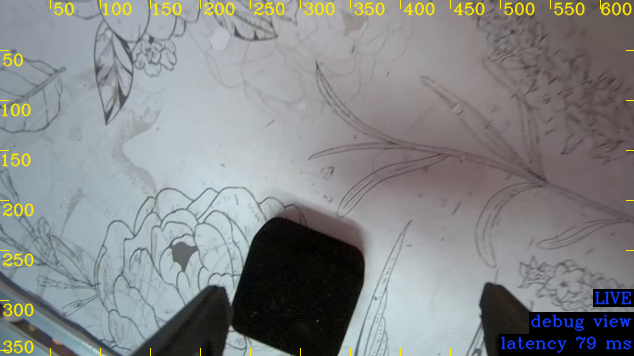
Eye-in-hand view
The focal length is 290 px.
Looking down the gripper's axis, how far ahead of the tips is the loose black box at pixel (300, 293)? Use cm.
around 3.3 centimeters
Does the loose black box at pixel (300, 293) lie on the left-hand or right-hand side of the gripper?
left
